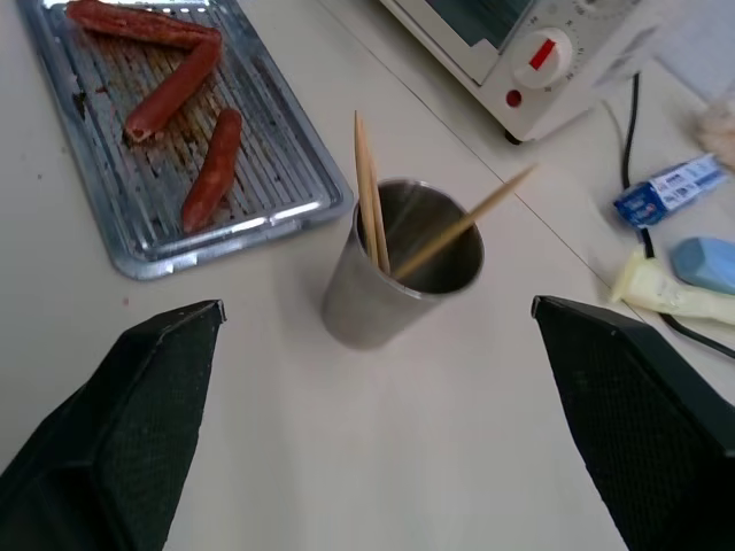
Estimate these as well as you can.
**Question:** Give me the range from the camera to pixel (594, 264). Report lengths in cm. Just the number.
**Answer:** 36.3

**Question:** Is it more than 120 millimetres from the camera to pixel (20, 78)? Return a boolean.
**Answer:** true

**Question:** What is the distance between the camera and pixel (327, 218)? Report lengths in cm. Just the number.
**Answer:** 29.0

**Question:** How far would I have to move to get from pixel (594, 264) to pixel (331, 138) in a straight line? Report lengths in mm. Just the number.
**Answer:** 231

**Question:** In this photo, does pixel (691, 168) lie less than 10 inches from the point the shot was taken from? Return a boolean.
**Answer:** false

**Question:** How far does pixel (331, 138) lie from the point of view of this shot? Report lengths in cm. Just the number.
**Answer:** 33.6

